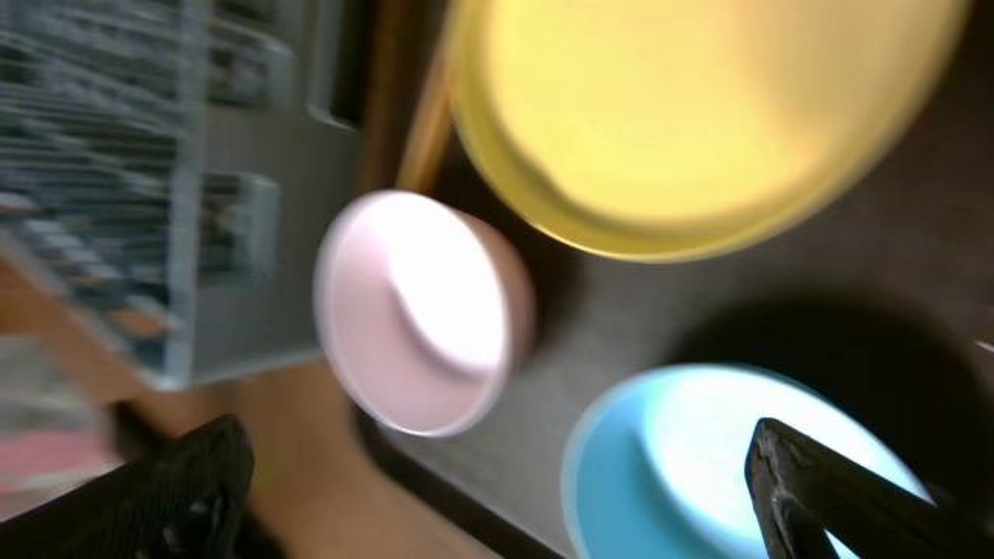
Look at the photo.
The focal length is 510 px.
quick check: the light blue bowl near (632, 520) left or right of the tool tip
Right
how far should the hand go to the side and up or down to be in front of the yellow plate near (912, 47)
5.1 in to the right, 2.8 in up
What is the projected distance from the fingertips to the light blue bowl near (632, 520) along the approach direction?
3.4 in
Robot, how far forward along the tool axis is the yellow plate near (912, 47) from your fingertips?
4.0 in
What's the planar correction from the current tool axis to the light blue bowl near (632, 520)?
2.4 in to the right, 4.7 in down
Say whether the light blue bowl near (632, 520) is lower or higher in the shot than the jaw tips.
Lower
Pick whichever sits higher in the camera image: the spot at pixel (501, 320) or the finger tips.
The spot at pixel (501, 320)
